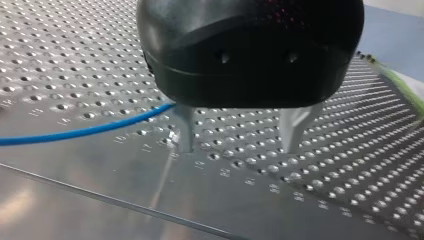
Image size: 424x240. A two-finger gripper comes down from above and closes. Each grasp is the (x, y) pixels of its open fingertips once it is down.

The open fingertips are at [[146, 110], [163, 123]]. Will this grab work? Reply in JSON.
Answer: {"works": true}

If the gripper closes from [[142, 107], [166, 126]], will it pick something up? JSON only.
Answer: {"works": true}

